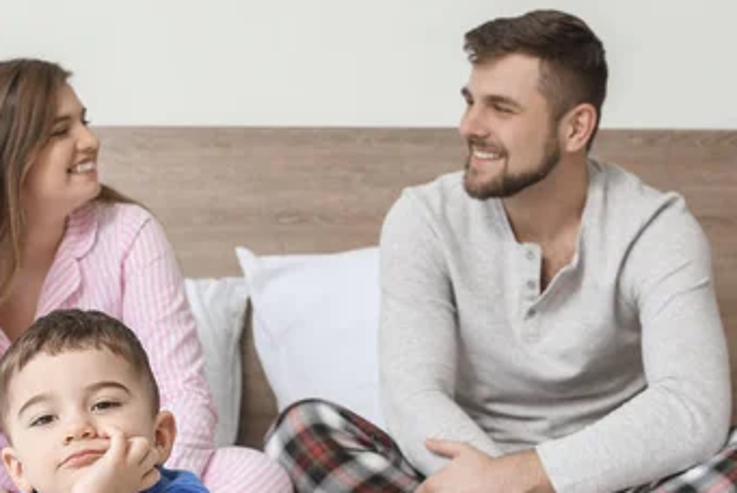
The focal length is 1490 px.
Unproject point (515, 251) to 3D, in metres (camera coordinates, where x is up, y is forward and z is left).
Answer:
(-0.01, 2.23, -0.22)

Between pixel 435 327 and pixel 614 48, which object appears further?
pixel 614 48

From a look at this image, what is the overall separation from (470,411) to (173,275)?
1.67 feet

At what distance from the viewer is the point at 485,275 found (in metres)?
2.25

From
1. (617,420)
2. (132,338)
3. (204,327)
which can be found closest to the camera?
(132,338)

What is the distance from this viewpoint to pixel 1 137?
202 centimetres

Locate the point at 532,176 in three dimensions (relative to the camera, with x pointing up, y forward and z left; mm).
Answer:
(104, 2240, -244)

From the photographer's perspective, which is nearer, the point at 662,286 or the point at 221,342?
the point at 662,286

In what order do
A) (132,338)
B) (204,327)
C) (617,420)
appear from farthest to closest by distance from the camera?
(204,327) → (617,420) → (132,338)

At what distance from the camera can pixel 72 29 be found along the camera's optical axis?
298 cm

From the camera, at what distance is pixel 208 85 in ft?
9.84

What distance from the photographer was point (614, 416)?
1.98 metres

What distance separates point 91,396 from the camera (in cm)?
126

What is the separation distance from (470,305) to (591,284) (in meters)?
0.18

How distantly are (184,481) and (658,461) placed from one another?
2.79 ft

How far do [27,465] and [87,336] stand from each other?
0.12 m

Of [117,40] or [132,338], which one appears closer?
[132,338]

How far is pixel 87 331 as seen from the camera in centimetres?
129

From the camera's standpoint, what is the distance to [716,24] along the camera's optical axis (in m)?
3.10

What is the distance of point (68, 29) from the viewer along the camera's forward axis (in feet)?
9.78

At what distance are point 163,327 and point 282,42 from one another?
1110mm

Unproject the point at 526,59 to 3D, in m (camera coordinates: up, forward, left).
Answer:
(0.29, 2.31, -0.24)

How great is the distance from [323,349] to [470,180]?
543 mm
